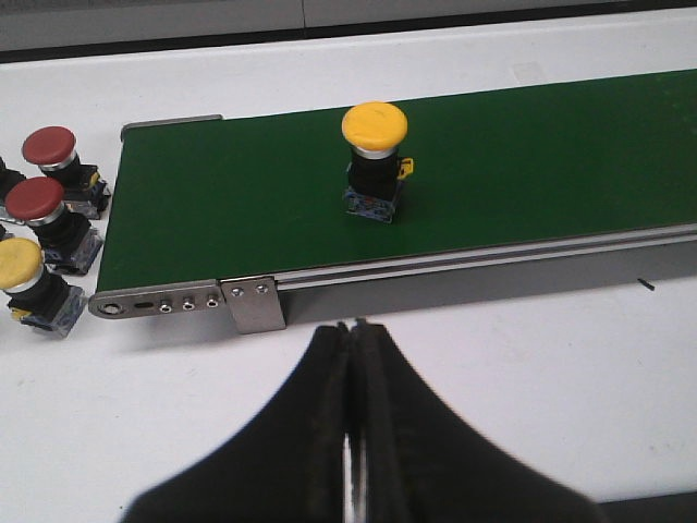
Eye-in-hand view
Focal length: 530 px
Query: How far is the spot at 212,61 from me, looking through this camera (cm)?
Result: Roughly 58.0 cm.
Query: Tell me if the spot at 361,406 is beyond 22 cm from the camera.
Result: No
Query: Quick check: how far is the spot at 328,425 from the spot at 256,436 (cm)?
Result: 1.1 cm or so.
Query: Depth estimate for the spot at 256,436, please. Answer in cm.
Result: That's 7.3 cm.
